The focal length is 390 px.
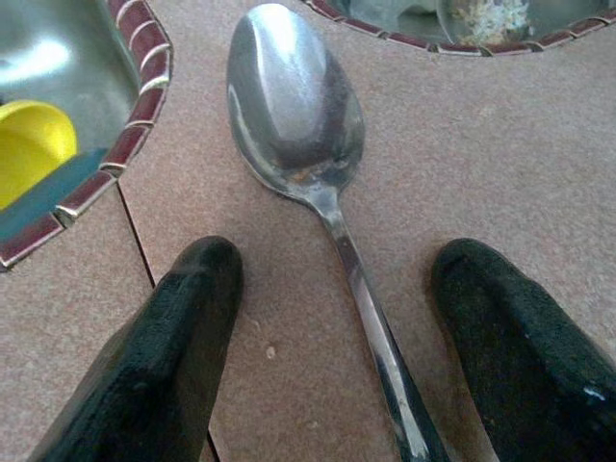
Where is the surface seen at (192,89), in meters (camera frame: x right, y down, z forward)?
(-0.042, -0.052, 0.143)

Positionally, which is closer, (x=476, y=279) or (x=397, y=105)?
(x=476, y=279)

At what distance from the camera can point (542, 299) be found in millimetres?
68

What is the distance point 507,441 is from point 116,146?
0.447 feet

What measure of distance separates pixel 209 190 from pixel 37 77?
0.35 m

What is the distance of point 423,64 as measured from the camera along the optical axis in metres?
0.15

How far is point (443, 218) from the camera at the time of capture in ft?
0.38

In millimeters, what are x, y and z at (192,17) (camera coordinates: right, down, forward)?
(-50, -92, 166)

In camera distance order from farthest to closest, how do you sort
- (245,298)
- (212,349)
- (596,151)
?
(596,151), (245,298), (212,349)

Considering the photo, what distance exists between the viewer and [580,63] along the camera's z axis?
150 millimetres

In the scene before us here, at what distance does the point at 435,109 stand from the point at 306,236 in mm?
69

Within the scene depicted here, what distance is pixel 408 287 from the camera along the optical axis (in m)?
0.10

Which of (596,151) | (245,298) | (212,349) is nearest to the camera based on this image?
(212,349)

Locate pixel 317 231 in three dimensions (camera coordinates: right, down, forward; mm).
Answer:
(3, 0, 113)

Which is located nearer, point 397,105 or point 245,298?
point 245,298

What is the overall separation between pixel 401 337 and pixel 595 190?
0.08m

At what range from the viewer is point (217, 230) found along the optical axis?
0.371ft

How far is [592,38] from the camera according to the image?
15.9 centimetres

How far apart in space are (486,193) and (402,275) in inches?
1.57

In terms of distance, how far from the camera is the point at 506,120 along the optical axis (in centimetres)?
13.4

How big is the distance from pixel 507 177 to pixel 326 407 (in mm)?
89

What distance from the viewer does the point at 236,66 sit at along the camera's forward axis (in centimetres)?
12.3

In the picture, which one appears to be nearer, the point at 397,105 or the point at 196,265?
the point at 196,265
